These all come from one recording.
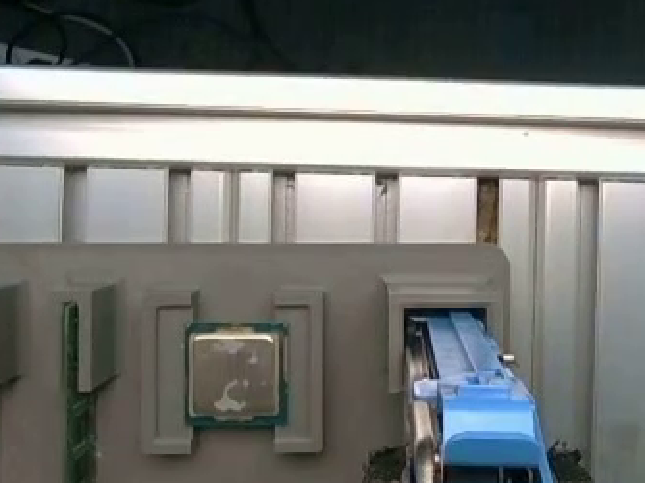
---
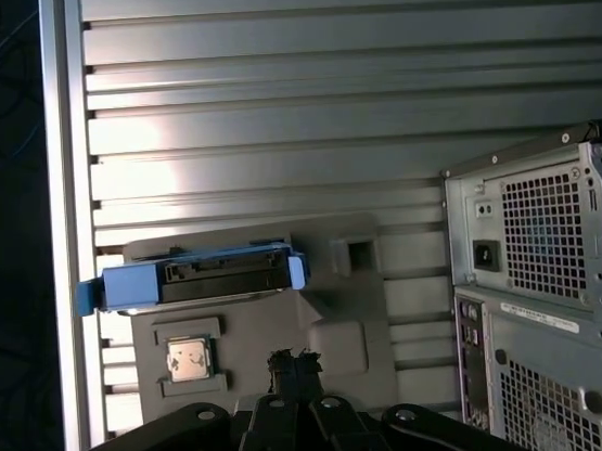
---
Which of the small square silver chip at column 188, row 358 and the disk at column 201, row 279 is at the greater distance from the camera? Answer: small square silver chip
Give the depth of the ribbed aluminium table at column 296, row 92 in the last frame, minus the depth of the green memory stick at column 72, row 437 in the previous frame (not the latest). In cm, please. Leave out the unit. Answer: 11.9
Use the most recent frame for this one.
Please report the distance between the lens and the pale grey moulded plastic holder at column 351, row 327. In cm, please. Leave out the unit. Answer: 22.8
